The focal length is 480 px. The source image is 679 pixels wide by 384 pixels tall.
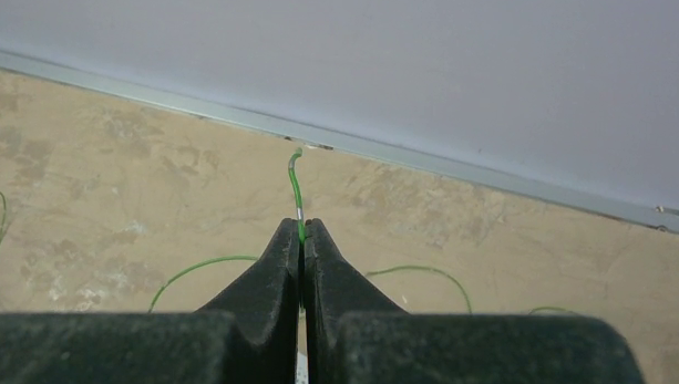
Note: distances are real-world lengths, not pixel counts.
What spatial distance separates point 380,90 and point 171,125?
22.6 centimetres

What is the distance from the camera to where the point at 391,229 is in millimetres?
482

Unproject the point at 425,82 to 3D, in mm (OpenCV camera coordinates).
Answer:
(83, -107, 474)

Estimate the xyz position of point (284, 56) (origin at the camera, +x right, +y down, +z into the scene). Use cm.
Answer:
(-5.7, -13.6, 48.0)

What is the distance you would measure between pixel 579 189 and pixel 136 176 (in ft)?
1.57

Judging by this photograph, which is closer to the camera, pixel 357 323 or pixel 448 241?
pixel 357 323

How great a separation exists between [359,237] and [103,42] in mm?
349

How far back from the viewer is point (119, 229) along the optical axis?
438 millimetres

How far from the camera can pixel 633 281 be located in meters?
0.49

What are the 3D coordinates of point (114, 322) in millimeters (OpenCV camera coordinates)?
(-16, 9, 33)

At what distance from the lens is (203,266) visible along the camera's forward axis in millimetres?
434

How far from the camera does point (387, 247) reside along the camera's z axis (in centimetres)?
47.2

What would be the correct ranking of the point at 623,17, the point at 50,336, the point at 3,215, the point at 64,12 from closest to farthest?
the point at 50,336 → the point at 623,17 → the point at 3,215 → the point at 64,12

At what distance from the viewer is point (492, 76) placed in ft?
1.49

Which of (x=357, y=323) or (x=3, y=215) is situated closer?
(x=357, y=323)

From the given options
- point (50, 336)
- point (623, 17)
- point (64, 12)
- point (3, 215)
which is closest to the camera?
point (50, 336)

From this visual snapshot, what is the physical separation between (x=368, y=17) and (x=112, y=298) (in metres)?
0.33

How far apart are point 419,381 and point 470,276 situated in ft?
1.50

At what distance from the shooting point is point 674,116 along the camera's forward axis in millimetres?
456

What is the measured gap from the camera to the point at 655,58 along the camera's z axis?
408 mm

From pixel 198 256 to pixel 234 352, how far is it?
1.384 ft

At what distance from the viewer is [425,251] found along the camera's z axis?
0.48 m

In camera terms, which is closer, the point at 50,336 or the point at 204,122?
the point at 50,336
